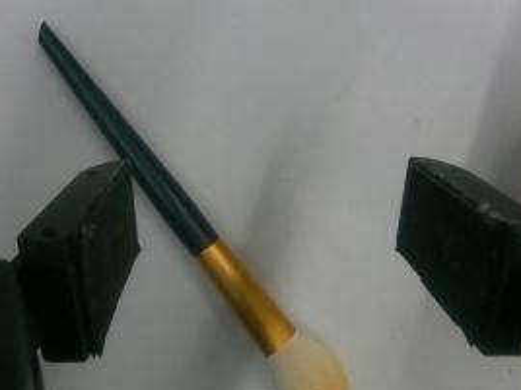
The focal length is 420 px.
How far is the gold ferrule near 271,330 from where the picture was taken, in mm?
about 154 millimetres
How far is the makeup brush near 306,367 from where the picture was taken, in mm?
about 155 millimetres
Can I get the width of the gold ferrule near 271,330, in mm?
about 13 millimetres
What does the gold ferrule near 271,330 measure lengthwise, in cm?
about 4.5 centimetres
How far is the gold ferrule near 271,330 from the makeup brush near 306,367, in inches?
about 0.8 inches
